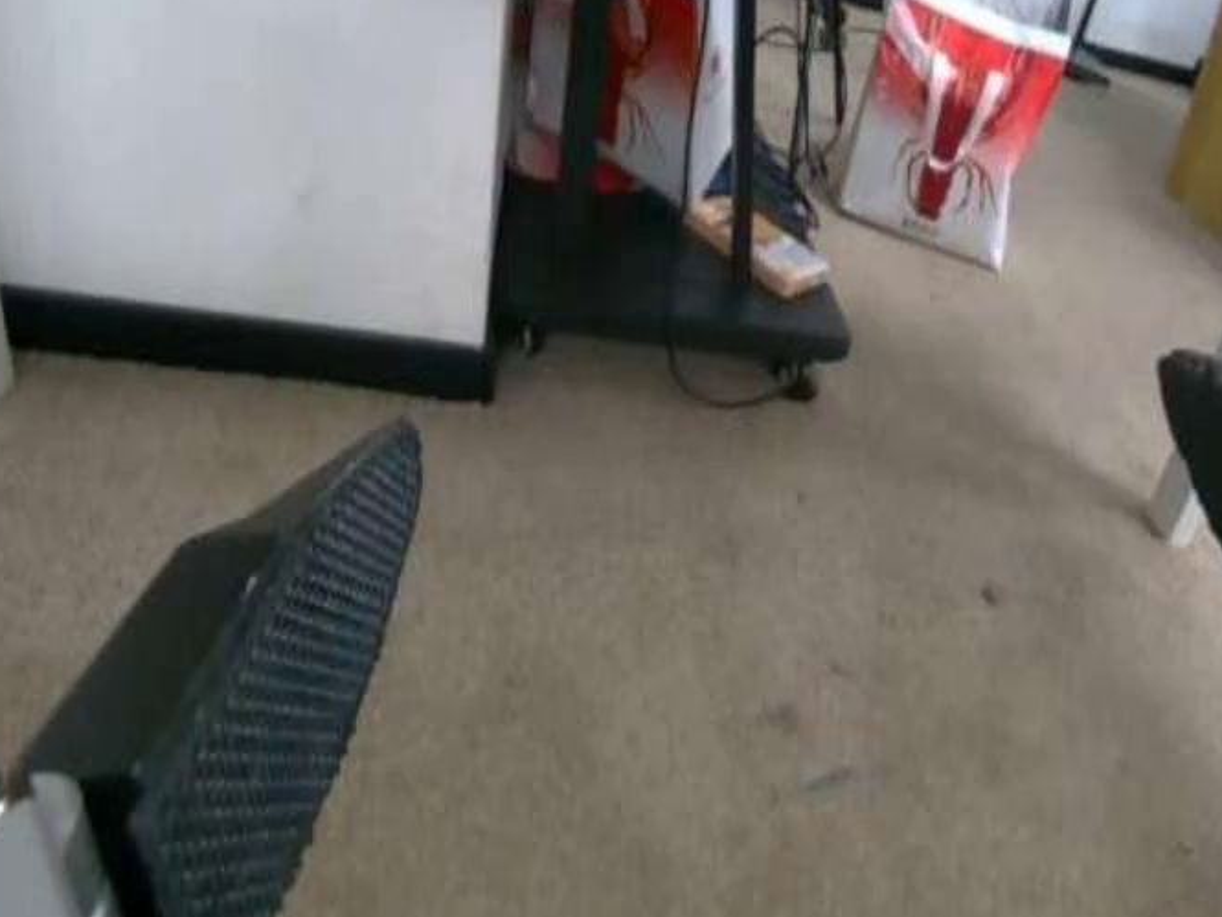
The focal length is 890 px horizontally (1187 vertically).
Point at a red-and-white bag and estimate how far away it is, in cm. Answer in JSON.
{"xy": [963, 81], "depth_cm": 137.9}
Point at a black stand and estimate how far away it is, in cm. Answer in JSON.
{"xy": [590, 265], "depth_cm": 100.5}
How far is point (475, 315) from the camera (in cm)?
87.5
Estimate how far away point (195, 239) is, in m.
0.798
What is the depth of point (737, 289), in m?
1.043
